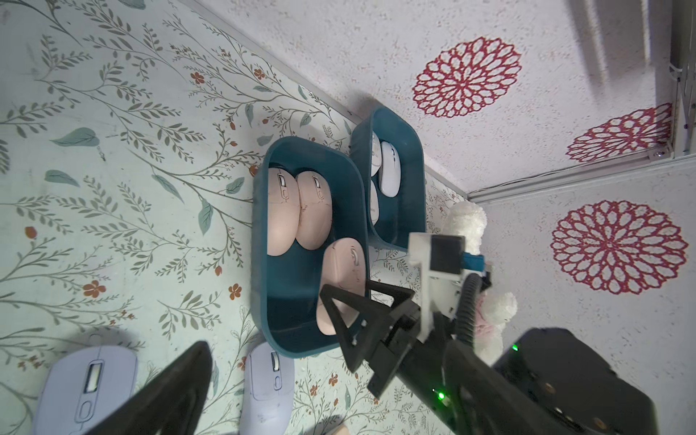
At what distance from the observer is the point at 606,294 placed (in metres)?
0.561

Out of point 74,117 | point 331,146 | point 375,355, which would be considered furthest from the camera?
point 331,146

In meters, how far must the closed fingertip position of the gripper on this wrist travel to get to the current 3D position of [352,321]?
0.167

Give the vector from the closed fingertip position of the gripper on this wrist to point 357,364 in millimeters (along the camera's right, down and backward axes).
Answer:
(25, 78, -129)

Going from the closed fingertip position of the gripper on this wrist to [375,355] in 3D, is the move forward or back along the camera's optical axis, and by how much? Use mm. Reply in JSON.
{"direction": "forward", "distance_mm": 115}

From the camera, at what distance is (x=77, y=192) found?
223mm

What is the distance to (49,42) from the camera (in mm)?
227

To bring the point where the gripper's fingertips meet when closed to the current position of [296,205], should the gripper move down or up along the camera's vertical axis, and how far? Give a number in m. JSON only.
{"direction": "up", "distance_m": 0.063}

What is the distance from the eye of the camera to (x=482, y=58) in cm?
40.1

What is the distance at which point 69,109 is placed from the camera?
0.229 m

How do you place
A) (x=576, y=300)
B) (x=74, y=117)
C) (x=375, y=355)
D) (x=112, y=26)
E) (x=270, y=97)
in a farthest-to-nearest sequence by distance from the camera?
1. (x=576, y=300)
2. (x=270, y=97)
3. (x=112, y=26)
4. (x=74, y=117)
5. (x=375, y=355)

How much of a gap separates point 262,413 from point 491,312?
0.399 meters

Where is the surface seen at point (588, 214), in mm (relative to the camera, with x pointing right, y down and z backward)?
(659, -3, -620)

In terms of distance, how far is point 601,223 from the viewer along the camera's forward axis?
597 millimetres

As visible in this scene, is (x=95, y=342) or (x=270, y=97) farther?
(x=270, y=97)

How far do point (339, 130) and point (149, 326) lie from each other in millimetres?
389

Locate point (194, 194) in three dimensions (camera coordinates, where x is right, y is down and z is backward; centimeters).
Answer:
(-16.1, -2.3, -28.8)

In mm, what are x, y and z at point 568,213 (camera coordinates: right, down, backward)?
(638, -6, -650)

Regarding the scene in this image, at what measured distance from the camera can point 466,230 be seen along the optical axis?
47.3cm

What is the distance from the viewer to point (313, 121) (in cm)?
42.5

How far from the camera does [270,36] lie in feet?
1.273

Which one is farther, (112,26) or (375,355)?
(112,26)

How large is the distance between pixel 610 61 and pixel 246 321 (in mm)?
661

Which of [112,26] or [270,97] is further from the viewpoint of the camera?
[270,97]

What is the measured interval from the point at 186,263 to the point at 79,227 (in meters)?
0.094

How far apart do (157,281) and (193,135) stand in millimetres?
163

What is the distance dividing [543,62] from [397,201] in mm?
318
